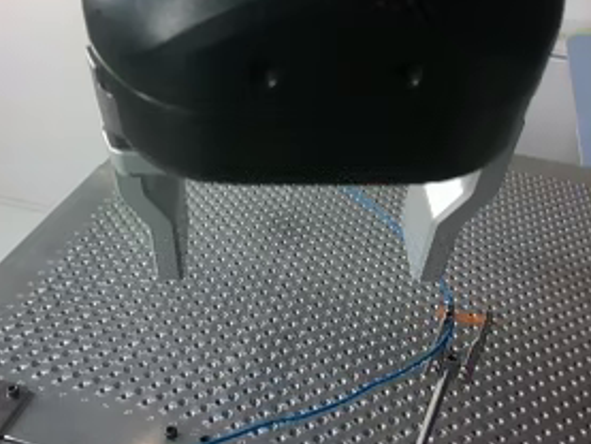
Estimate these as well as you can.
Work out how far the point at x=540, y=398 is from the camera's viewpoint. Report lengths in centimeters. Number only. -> 61.4
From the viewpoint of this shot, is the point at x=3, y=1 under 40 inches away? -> no
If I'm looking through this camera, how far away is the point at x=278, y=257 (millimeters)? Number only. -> 748
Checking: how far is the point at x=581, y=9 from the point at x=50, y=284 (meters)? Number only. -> 1.202
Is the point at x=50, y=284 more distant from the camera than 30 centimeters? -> yes
